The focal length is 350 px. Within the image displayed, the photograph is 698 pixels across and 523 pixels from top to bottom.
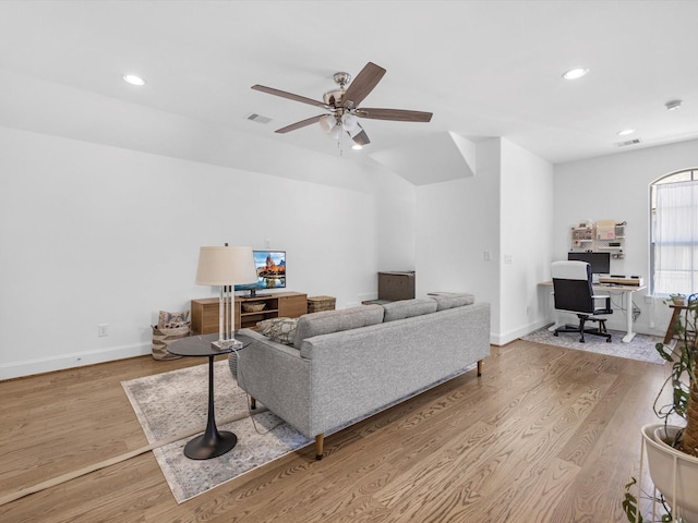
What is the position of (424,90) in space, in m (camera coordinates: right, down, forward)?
(0.68, -1.53, 3.14)

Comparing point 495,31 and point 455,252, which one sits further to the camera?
point 455,252

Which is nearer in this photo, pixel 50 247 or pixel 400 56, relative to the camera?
pixel 400 56

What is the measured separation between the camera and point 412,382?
105 inches

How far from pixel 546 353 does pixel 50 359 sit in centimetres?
550

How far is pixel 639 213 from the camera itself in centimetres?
509

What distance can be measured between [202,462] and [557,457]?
213cm

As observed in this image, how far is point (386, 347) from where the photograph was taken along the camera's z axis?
242cm

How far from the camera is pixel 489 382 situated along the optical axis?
3.30 metres

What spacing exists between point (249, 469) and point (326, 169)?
4.68 m

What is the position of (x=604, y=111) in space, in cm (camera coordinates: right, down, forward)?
(269, -158, 368)

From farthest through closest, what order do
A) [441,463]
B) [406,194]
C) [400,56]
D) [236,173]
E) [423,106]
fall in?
[406,194] → [236,173] → [423,106] → [400,56] → [441,463]

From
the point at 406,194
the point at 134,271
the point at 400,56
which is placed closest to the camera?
the point at 400,56

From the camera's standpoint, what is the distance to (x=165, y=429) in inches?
96.5

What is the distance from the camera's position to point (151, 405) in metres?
2.83

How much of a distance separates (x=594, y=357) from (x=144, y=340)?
5318mm

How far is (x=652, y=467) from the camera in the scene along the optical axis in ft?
3.87

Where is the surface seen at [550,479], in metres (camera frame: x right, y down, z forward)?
(1.10, 1.19, 1.90)

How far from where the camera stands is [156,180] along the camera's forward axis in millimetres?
4301

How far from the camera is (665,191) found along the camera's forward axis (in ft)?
16.1

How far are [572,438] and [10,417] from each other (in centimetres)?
404

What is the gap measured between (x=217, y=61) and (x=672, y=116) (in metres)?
4.66

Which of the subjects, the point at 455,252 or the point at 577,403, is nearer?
the point at 577,403
